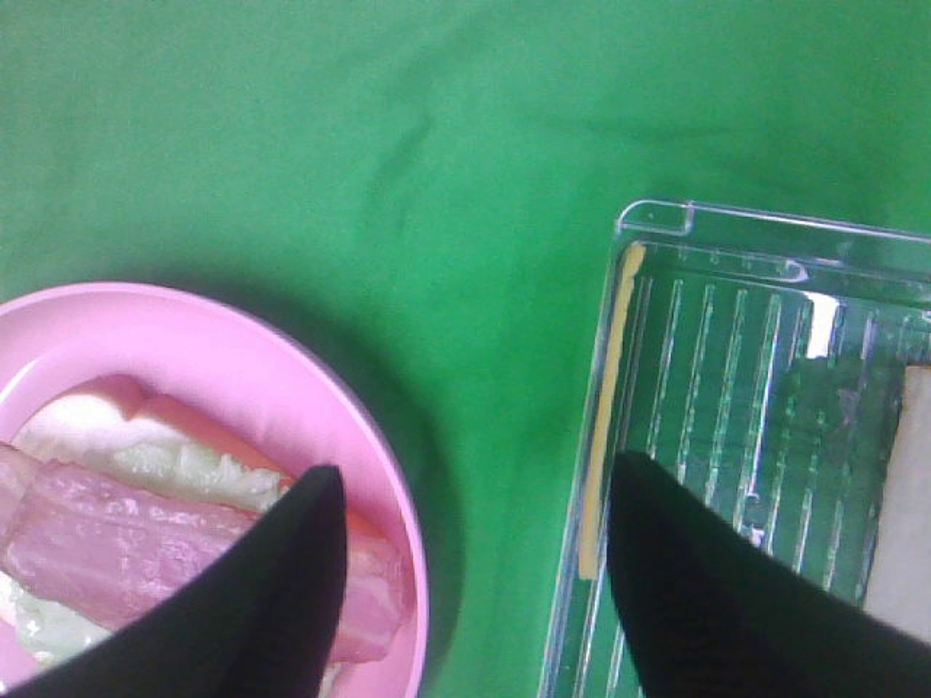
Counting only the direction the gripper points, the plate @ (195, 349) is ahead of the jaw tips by 15 cm.
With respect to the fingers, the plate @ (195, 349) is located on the left.
